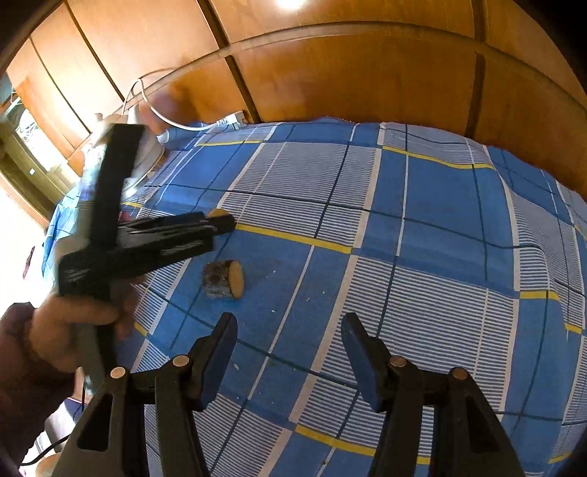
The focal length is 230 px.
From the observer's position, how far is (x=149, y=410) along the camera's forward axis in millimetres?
157

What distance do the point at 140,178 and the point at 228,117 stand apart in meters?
0.212

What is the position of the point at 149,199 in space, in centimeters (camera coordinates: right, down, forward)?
(-24.3, -9.9, 33.0)

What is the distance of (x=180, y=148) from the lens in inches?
16.16

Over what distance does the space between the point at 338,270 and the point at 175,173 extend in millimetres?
331

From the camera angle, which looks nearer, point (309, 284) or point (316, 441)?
point (316, 441)

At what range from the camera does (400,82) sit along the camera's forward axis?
22.0 centimetres

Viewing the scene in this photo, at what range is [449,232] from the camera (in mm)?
176

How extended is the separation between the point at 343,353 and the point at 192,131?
518 millimetres

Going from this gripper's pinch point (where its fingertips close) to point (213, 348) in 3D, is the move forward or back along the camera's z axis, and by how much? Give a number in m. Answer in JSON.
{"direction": "back", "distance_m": 0.045}

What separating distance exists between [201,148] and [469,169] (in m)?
0.431

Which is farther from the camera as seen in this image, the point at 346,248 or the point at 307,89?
the point at 307,89

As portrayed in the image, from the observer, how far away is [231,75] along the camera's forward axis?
0.296 metres

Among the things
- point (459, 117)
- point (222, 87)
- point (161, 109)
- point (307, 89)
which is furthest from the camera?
point (161, 109)

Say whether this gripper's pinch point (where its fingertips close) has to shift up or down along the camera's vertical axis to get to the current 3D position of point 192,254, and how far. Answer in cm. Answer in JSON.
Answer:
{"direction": "up", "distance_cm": 3.8}

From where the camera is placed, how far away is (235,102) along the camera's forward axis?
350 mm

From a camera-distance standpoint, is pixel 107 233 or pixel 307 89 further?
pixel 307 89

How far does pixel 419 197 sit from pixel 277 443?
262 millimetres

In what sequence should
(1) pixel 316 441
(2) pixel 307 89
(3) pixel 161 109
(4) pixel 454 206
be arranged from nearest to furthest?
1. (1) pixel 316 441
2. (4) pixel 454 206
3. (2) pixel 307 89
4. (3) pixel 161 109

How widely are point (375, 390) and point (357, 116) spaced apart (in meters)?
0.373

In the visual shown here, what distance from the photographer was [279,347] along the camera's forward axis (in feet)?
0.564

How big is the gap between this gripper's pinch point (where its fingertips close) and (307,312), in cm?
5.5

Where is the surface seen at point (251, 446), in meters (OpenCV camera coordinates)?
(-0.030, 0.152, 0.131)

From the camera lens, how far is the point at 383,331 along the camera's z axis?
0.156 metres

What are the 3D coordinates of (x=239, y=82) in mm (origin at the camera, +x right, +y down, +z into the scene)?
(-90, -313, 310)

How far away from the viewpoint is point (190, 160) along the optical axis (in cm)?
35.1

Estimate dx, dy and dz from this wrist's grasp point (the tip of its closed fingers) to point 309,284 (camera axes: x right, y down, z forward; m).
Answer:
(0.016, -0.012, 0.063)
